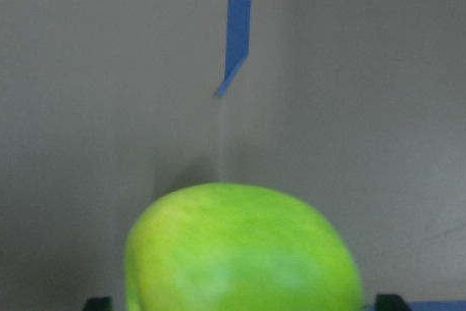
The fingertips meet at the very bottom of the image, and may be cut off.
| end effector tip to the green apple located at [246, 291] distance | 0.7 cm |
